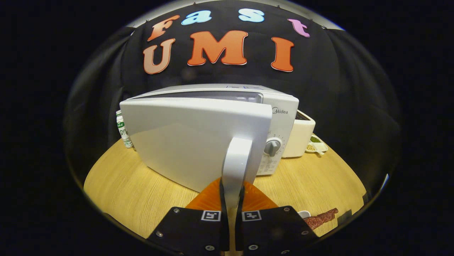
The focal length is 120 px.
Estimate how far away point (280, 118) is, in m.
0.201
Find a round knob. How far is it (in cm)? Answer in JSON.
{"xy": [273, 144], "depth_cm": 23.0}
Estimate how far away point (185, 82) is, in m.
0.620
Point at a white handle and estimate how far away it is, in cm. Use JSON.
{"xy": [238, 151], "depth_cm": 10.2}
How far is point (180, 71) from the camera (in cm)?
57.8
